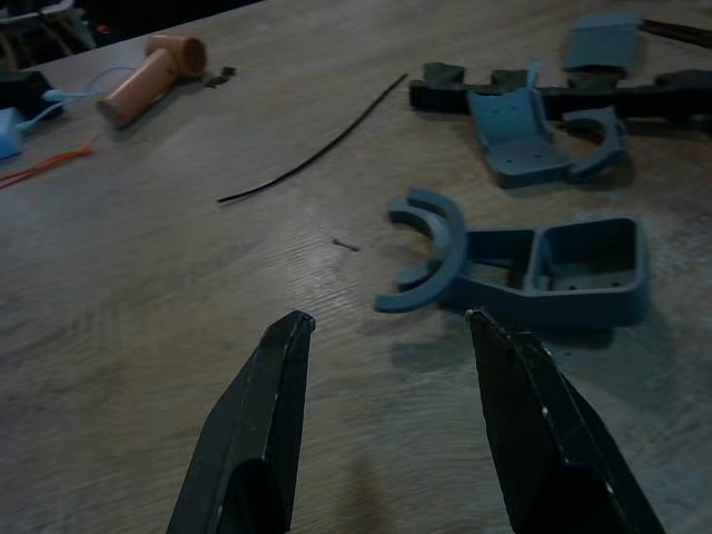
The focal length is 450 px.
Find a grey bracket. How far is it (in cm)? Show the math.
Position in the image: (602, 38)
Edge pixels: (571, 40), (634, 43)
Span in the image = √((634 − 571)² + (43 − 40)²) = 63 px
True span ≈ 4.4 cm
Distance from the camera = focal length × true span / span in the image = 450 × 4.4 / 63 = 31.4 cm
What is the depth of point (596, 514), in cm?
6.3
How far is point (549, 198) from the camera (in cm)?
25.2
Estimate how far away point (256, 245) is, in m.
0.262
